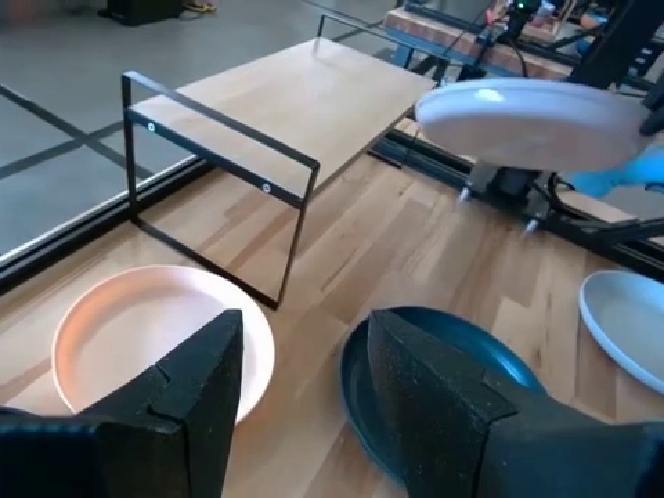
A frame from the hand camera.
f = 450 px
the pale plate at (134, 317) lateral offset from jaws: 0.142 m to the left
the black plate at (441, 324) lateral offset from jaws: 0.165 m to the right
lens-to-pale plate at (134, 317) distance: 0.428 m
the black plate at (441, 324) camera depth: 0.462 m
